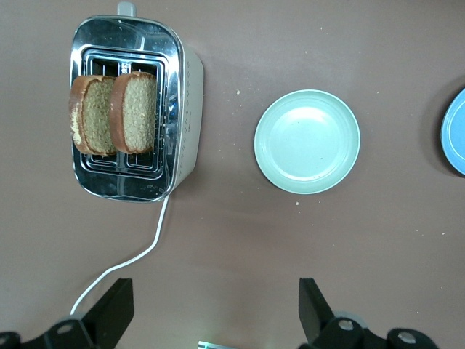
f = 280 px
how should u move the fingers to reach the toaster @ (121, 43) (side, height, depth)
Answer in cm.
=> 13.6 left, then 21.6 up, then 21.4 forward
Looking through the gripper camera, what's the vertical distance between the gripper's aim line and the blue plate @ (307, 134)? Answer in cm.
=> 11.1 up
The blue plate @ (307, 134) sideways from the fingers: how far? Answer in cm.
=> 15.1 right
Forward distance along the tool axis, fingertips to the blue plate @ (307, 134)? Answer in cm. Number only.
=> 39.3
